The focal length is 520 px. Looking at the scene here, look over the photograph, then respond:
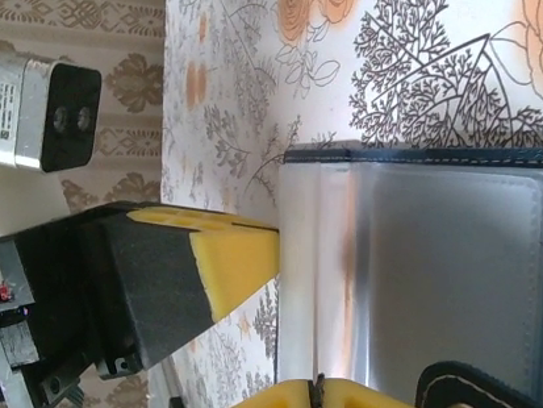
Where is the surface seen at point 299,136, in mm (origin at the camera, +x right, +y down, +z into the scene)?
(12, -28, 211)

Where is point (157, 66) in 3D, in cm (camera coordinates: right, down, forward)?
(-13.6, -16.4, 62.6)

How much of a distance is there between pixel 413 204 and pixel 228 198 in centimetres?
19.3

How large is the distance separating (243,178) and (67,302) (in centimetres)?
12.0

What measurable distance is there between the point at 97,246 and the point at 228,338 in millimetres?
146

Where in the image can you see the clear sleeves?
(450, 250)

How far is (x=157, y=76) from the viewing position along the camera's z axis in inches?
24.77

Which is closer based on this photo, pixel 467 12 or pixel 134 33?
pixel 467 12

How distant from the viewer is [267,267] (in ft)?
0.671

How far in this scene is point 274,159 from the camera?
239mm

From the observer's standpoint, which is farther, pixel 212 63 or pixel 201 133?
pixel 201 133

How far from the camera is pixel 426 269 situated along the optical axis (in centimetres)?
12.8

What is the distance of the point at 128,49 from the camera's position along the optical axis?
0.610 metres

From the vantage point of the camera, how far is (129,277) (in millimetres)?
195

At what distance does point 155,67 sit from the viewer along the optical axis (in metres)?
0.625

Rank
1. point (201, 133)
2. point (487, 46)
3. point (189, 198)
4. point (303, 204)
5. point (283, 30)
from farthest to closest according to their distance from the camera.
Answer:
1. point (189, 198)
2. point (201, 133)
3. point (283, 30)
4. point (303, 204)
5. point (487, 46)

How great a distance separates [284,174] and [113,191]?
1.590 feet

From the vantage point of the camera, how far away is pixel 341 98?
6.90 inches
